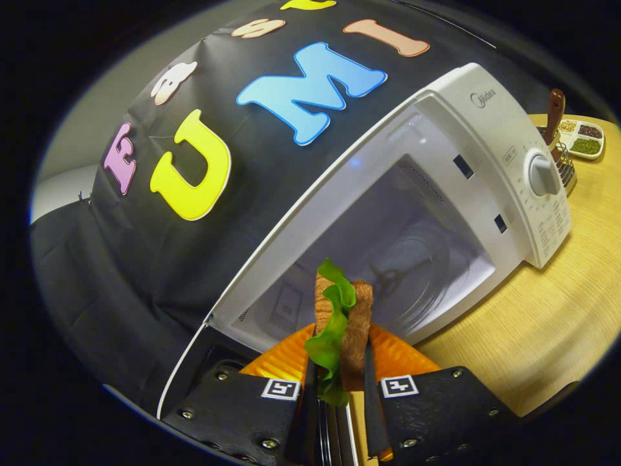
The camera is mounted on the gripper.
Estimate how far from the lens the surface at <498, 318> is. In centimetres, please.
That's 14.1 centimetres.
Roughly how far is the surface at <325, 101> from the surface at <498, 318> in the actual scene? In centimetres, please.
It comes to 59.3 centimetres.
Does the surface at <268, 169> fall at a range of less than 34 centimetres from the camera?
No
